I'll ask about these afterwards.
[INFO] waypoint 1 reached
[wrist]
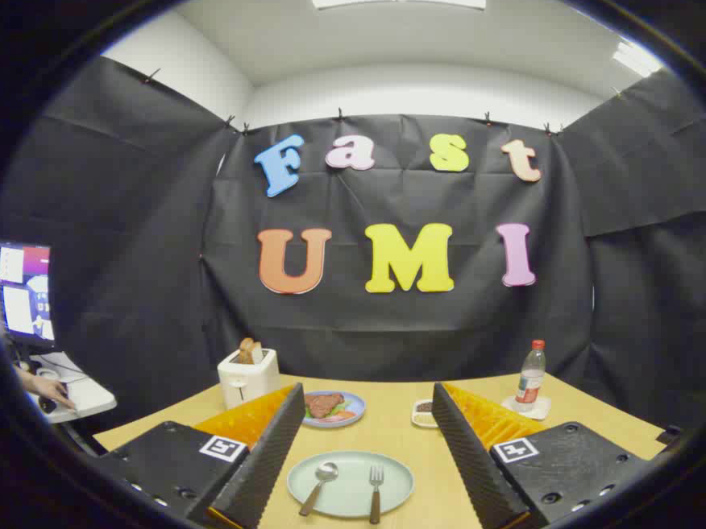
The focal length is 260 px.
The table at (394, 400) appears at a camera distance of 65.5 cm.
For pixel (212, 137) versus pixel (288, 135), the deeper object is pixel (288, 135).
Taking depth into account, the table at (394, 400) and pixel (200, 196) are 115.8 cm apart.
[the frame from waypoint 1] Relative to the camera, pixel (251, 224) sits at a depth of 106.2 cm.
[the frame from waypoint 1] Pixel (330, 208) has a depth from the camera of 106.9 cm.
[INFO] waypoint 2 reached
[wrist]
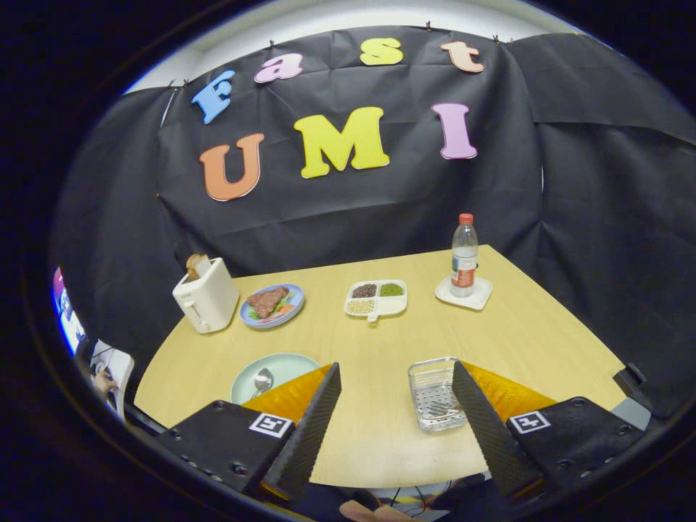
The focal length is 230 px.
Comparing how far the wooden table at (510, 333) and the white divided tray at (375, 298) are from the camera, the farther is the white divided tray.
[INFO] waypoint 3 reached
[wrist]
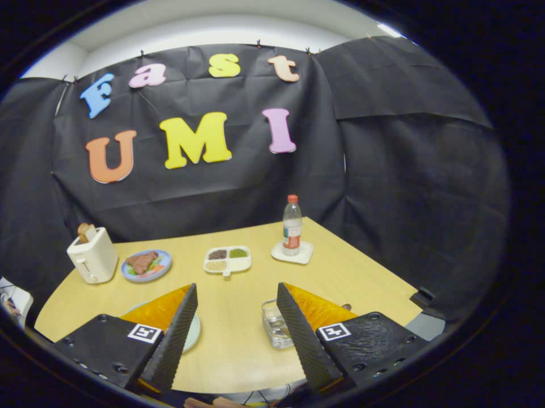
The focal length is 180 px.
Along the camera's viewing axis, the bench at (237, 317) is 33.4 cm out.
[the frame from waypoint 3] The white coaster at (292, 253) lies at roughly 58.7 cm from the camera.
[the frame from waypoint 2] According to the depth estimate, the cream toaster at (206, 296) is 51.7 cm from the camera.
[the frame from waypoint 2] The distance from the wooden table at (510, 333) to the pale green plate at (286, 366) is 46.2 cm.
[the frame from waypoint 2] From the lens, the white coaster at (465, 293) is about 51.0 cm away.
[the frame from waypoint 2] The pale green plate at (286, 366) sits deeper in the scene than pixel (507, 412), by 35.0 cm.
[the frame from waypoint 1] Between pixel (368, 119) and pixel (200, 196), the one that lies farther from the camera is pixel (368, 119).
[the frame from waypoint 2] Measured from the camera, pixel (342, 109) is 75.6 cm away.
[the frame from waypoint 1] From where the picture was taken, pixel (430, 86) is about 113.3 cm away.
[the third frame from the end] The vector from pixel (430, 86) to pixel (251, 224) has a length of 134.9 cm.
